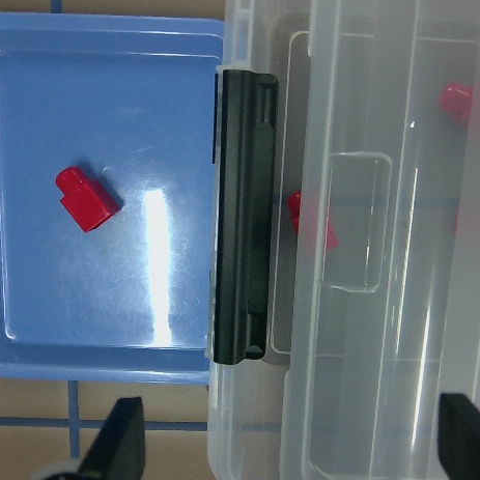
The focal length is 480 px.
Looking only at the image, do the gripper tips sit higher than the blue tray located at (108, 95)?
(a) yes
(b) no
b
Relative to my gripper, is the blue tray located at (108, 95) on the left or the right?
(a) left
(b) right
a
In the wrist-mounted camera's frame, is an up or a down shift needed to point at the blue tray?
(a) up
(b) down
a
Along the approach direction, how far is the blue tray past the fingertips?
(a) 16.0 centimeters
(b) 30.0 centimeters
b
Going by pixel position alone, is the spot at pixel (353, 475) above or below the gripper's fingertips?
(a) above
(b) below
b
